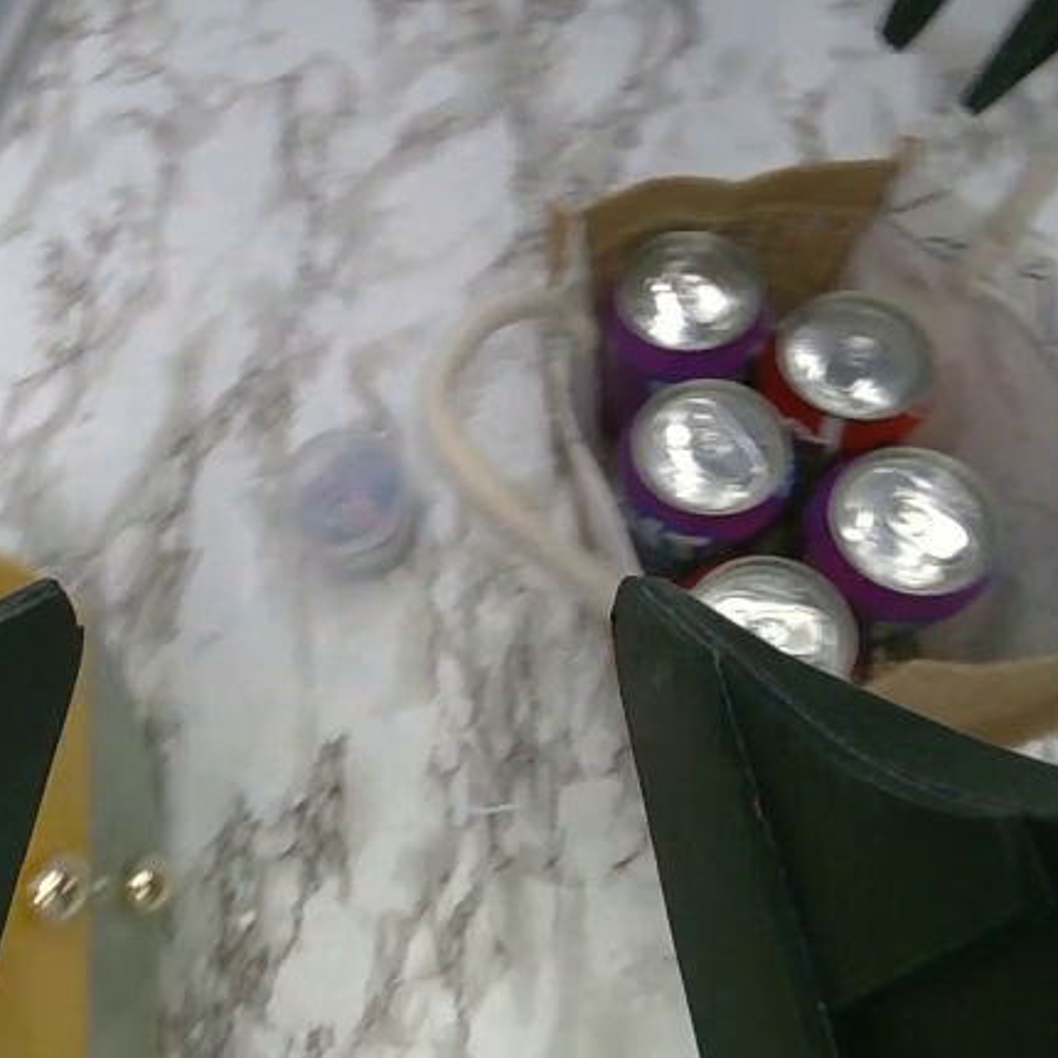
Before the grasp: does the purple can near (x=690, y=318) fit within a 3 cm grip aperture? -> No
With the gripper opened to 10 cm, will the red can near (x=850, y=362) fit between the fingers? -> Yes
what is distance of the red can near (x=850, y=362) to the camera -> Approx. 35.8 cm
